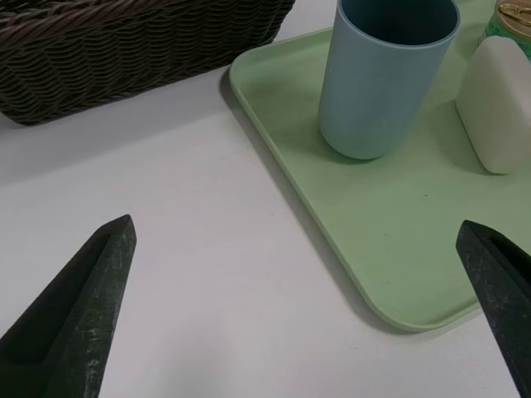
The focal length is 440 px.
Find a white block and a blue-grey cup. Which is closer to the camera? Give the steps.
White block: pixel (505, 106), depth ≈ 29.1 cm
Blue-grey cup: pixel (361, 81), depth ≈ 26.1 cm
Comparison: 26.1 < 29.1
Answer: blue-grey cup
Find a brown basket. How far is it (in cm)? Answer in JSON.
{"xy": [53, 58], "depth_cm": 27.5}
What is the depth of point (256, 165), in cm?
32.4
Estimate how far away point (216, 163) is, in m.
0.323
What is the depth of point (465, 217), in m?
0.305
